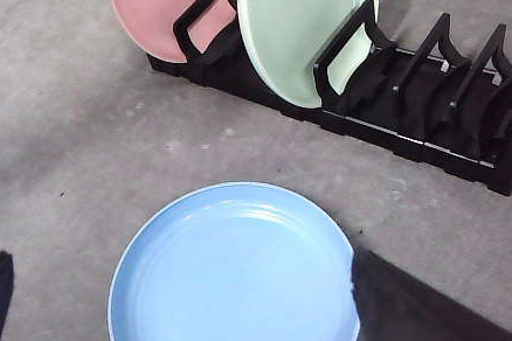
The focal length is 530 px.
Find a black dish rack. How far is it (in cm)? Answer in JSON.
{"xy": [455, 125], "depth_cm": 45.7}
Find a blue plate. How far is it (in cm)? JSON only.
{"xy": [234, 324], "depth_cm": 41.0}
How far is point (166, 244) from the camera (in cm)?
47.0
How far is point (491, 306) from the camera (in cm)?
37.4
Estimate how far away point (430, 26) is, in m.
0.57
